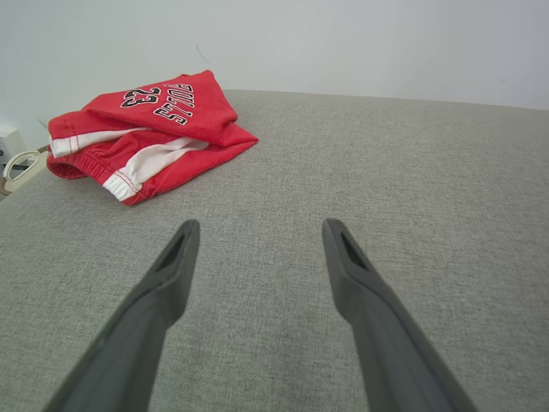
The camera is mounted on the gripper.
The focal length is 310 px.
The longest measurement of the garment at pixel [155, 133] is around 6.3 in.
